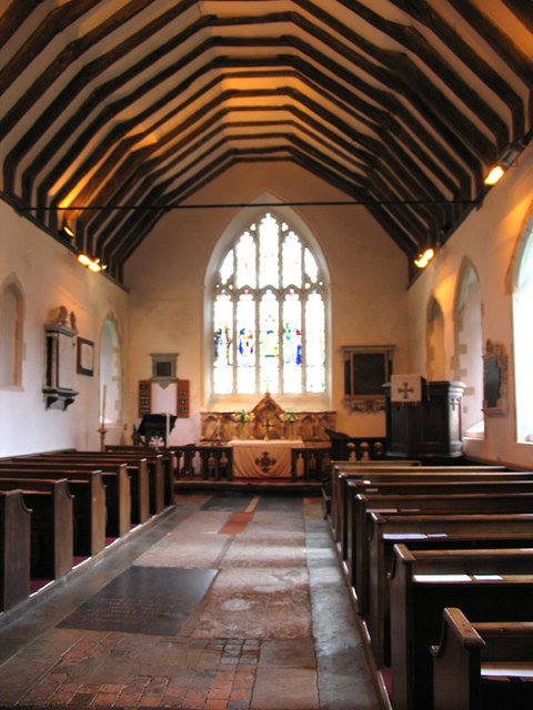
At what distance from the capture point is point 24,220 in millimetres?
8227

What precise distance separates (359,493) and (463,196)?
5.62m

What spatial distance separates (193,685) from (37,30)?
6740mm

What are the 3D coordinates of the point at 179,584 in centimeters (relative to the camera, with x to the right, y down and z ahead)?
(-68, 178, 455)

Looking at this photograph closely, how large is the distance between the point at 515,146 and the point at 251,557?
4.83 metres

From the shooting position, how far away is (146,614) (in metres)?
3.87

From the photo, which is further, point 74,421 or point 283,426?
point 283,426

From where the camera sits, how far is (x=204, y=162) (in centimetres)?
1244

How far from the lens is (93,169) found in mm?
9555

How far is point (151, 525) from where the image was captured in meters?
6.79

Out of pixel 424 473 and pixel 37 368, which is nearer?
pixel 424 473

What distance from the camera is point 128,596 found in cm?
424

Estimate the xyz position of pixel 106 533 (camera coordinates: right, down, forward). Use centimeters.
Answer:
(-161, 179, 589)

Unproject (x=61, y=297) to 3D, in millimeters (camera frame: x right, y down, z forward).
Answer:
(-3310, -924, 9492)

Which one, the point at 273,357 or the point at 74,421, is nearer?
the point at 74,421

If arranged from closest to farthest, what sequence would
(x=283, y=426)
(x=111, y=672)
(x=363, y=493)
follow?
(x=111, y=672)
(x=363, y=493)
(x=283, y=426)

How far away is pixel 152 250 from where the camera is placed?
13359 millimetres

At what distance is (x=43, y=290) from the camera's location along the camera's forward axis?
29.0 ft

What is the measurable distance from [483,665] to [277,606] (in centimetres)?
262

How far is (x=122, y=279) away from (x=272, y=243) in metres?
3.54

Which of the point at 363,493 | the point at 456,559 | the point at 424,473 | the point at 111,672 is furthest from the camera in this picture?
the point at 424,473

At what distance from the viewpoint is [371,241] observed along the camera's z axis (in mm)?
13109

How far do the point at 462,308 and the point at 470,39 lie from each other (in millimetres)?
4017
